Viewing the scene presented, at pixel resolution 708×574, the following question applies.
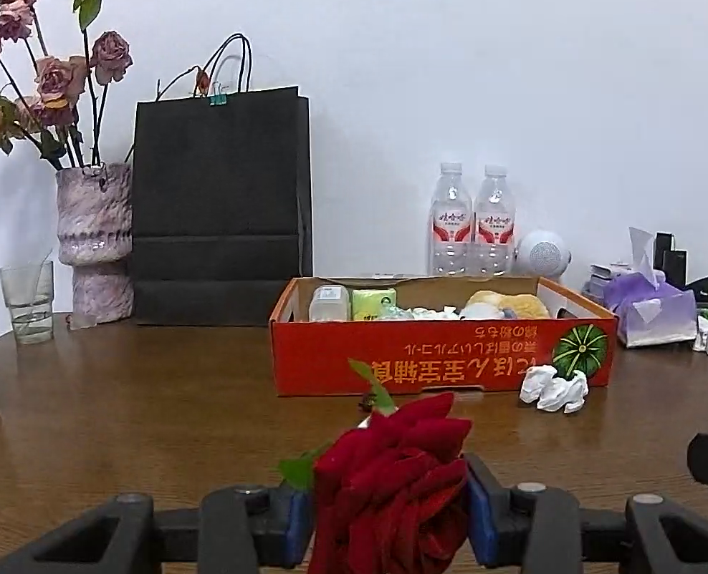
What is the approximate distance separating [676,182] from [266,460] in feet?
2.579

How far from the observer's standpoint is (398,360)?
46.4cm

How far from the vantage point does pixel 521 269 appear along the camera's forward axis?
763mm

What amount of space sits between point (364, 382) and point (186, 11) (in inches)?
26.67

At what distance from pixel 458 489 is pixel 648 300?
1.845ft

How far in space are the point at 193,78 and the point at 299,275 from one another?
34.4 centimetres

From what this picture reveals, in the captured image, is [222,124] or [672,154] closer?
[222,124]

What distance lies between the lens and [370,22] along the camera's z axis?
0.756 meters

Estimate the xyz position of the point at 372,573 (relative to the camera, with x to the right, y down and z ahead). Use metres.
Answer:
(0.004, 0.067, 0.112)

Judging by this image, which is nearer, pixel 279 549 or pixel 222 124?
pixel 279 549

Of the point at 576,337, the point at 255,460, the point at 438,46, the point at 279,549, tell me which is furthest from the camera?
the point at 438,46

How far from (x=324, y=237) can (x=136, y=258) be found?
28.7 centimetres

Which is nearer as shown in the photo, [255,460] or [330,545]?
[330,545]

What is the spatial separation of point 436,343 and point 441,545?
0.350m

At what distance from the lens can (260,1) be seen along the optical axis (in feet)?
2.486

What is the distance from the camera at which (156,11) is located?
76.6 cm

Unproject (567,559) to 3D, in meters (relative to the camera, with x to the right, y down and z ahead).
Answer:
(0.032, 0.041, 0.069)

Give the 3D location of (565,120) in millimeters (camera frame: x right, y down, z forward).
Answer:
(325, -267, 766)

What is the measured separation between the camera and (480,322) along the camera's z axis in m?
0.458

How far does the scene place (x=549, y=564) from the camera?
2.67 inches

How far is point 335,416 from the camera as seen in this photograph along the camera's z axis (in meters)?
0.432

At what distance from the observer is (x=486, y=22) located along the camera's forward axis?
74.4cm

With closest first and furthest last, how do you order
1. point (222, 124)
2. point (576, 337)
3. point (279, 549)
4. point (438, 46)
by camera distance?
point (279, 549), point (576, 337), point (222, 124), point (438, 46)
